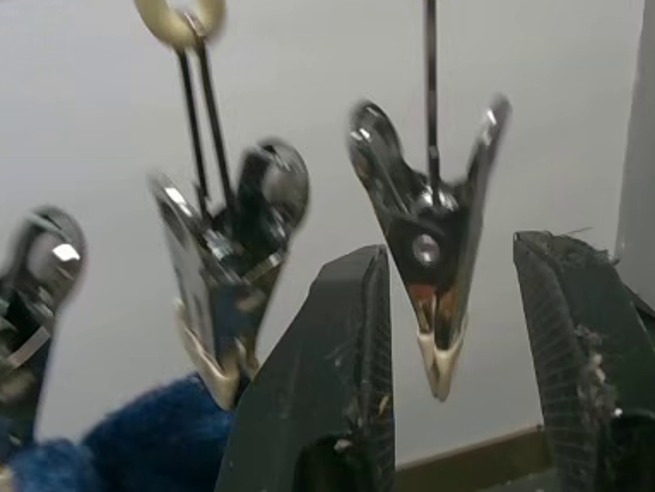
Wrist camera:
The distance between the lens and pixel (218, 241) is 16.2 centimetres.
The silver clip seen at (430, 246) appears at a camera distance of 15.8 centimetres.
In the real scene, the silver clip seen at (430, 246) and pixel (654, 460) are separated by 9.7 centimetres, point to point.
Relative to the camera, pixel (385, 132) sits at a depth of 15.9 centimetres.
